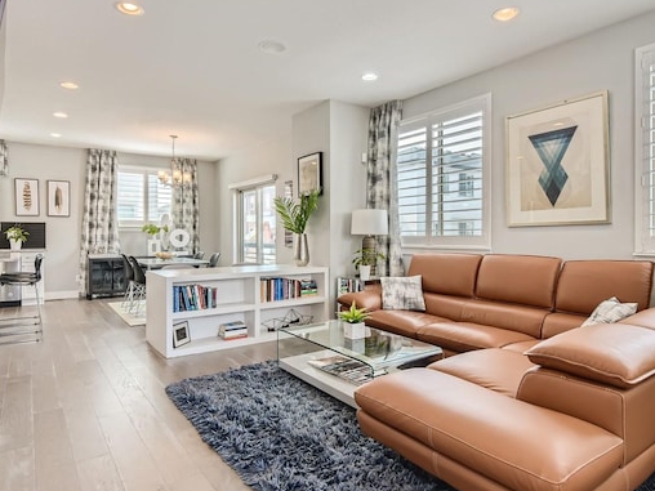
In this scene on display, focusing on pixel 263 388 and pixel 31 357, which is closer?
pixel 263 388

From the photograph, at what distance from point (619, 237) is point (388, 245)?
7.62ft

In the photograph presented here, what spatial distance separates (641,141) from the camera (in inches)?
111

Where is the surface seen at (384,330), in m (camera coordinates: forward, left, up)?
(3.56, -0.50, -0.72)

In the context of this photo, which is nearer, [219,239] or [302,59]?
[302,59]

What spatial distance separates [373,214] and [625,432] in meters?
3.20

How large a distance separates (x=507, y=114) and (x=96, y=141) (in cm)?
627

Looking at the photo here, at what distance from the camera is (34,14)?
2874 millimetres

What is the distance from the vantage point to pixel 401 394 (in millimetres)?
1878

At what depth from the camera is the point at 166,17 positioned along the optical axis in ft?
9.53

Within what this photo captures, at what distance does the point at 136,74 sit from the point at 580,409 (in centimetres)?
432

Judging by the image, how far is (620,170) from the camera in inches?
116

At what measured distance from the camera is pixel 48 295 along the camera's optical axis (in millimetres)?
7212

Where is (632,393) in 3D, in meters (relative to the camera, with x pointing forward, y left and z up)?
(1.50, -1.12, -0.54)

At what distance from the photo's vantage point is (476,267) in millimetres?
3641

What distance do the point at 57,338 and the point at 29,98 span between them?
2676mm

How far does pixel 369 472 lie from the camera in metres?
1.96

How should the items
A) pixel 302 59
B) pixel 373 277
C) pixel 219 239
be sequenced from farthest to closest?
pixel 219 239, pixel 373 277, pixel 302 59

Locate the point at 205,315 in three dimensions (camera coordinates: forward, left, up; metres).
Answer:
(4.16, 1.20, -0.68)

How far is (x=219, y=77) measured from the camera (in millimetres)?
4072

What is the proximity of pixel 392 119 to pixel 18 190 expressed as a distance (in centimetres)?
625

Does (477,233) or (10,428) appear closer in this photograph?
(10,428)

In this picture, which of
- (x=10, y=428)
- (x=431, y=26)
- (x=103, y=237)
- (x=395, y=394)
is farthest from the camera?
(x=103, y=237)
